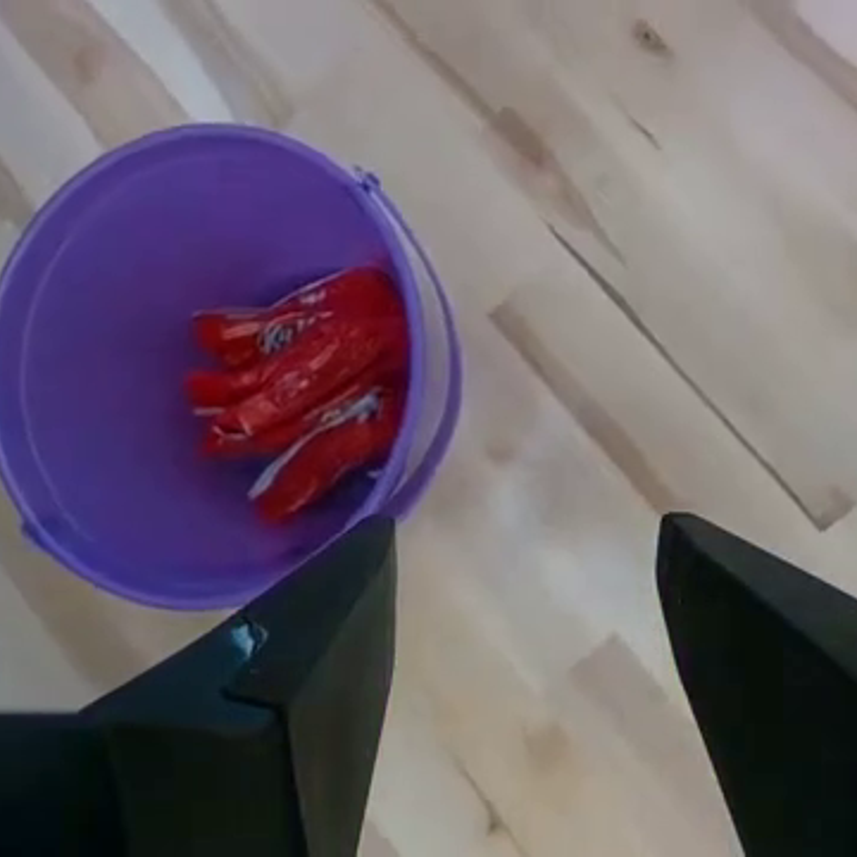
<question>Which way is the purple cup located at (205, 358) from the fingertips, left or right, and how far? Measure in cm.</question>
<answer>12.4 centimeters to the left</answer>
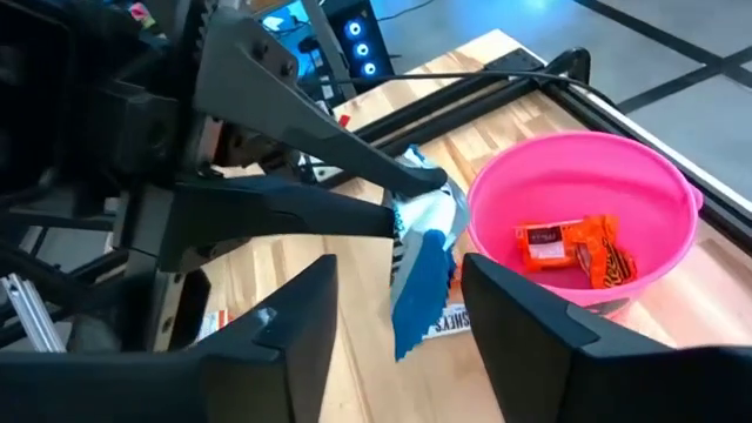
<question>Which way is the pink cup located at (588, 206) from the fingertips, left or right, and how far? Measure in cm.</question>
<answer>17.9 centimeters to the right</answer>
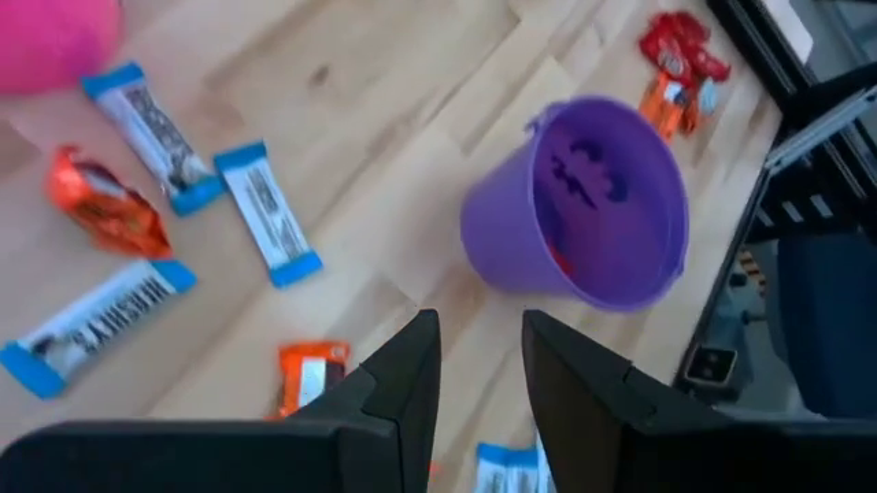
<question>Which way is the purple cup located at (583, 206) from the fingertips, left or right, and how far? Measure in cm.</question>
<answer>11.4 centimeters to the right</answer>
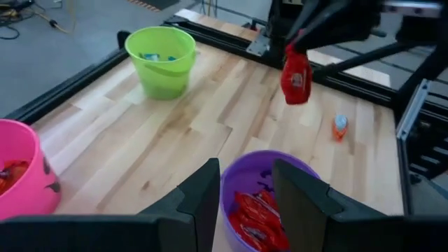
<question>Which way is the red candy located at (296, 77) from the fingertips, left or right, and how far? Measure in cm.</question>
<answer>5.8 centimeters to the right</answer>
